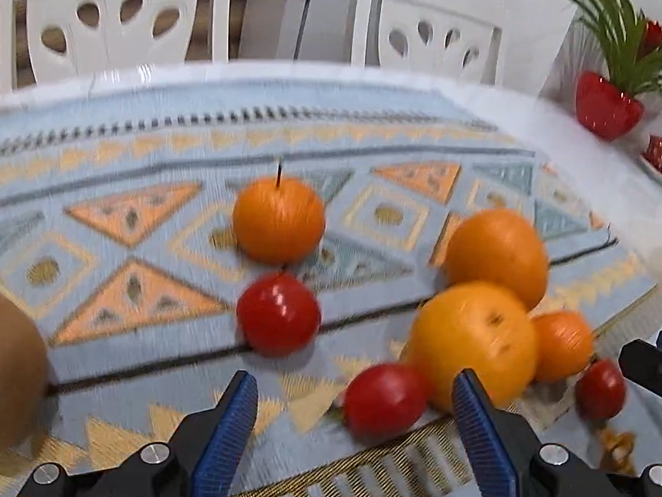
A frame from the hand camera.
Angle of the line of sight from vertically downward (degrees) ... 47
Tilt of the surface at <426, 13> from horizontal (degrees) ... 81
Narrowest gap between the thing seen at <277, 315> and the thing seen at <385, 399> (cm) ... 2.4
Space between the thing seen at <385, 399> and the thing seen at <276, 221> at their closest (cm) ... 6.9
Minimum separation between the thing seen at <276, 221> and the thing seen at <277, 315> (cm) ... 2.8
